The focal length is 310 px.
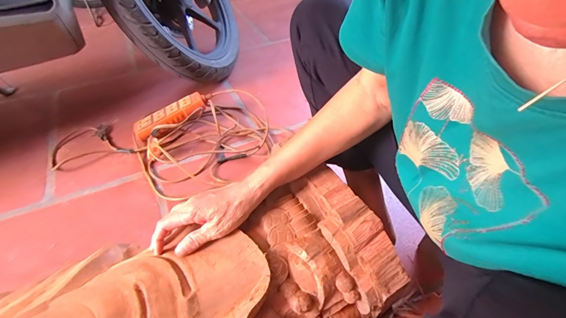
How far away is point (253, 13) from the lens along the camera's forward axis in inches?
60.05

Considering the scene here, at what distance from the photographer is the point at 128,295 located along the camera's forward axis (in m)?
0.373

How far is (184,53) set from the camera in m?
0.843

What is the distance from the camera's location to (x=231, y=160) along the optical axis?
785 millimetres

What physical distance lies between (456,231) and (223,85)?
93.1cm

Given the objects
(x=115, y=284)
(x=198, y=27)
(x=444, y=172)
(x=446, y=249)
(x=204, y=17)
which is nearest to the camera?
(x=446, y=249)

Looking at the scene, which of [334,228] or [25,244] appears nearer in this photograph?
[334,228]

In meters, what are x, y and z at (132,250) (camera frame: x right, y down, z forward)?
(-0.226, 0.137, 0.473)

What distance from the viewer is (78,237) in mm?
638

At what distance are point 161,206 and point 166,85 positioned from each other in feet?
1.641

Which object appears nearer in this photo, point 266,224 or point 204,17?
point 266,224

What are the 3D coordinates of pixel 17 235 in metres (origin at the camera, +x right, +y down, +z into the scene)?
(-0.531, 0.153, 0.630)

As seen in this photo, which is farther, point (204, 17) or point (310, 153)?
point (204, 17)

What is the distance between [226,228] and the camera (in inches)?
15.83

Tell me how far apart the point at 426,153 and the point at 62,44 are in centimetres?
79.5

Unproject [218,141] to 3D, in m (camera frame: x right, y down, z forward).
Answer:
(-0.171, -0.046, 0.834)

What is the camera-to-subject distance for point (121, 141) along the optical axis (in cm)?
83.9

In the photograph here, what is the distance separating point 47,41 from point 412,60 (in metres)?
0.757

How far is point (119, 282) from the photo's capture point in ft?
1.269

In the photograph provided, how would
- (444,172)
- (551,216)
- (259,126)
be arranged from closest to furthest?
(551,216) → (444,172) → (259,126)

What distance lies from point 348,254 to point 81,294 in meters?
0.334

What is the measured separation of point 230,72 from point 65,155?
0.536 metres

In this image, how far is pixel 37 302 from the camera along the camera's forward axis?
385 millimetres
